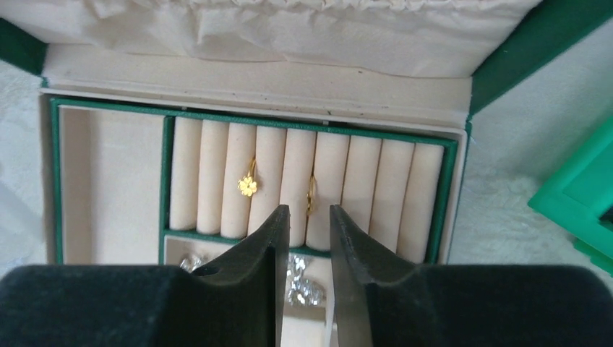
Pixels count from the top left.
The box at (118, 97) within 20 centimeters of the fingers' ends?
Yes
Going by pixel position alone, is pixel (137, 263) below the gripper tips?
Yes
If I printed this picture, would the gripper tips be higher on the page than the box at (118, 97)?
No
